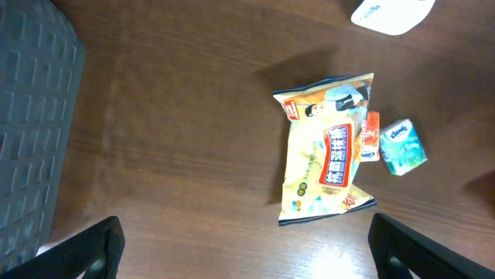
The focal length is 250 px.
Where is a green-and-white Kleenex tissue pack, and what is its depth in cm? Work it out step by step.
Pixel: (401, 147)
Opposite edges: (390, 125), (411, 169)
Size in the image = sqrt((411 - 390)^2 + (169 - 125)^2) = 49 px
True size ≈ 7.7 cm
Distance from the camera = focal length * true size / size in the image = 250 * 7.7 / 49 = 39.3 cm
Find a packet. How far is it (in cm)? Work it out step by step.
Pixel: (326, 105)
Opposite edges: (323, 79), (328, 216)
Size in the image = sqrt((328 - 323)^2 + (216 - 79)^2) = 137 px
True size ≈ 18.5 cm
Distance from the camera = focal length * true size / size in the image = 250 * 18.5 / 137 = 33.8 cm
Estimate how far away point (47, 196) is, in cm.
32.9
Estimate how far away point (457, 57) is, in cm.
41.1
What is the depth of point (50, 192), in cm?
33.8
